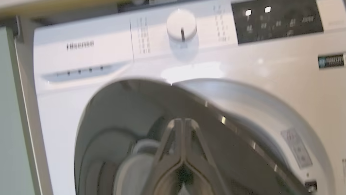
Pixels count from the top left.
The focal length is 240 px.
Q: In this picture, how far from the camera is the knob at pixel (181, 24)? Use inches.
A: 15.9 inches
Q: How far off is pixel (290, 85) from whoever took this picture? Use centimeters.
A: 40.6 centimeters
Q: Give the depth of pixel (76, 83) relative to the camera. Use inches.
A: 17.9 inches
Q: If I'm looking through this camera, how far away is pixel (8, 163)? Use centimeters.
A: 46.8 centimeters
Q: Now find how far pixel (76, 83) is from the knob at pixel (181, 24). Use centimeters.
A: 22.4 centimeters
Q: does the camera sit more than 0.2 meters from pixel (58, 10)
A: yes
